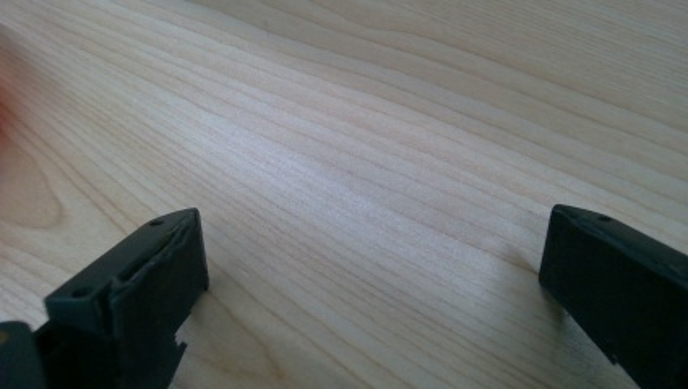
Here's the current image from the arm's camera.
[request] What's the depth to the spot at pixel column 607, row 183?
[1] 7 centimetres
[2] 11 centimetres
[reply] 2
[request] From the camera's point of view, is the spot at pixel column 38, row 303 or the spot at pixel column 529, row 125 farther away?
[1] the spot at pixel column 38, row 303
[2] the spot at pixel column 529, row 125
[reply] 2
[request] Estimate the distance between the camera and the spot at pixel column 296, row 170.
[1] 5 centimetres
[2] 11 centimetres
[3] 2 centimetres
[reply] 2
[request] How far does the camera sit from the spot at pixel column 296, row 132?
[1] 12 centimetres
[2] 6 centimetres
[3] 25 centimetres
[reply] 1
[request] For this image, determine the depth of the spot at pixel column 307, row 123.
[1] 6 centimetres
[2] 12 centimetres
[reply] 2
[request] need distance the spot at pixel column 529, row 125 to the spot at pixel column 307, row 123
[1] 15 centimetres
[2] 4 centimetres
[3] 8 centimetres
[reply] 3
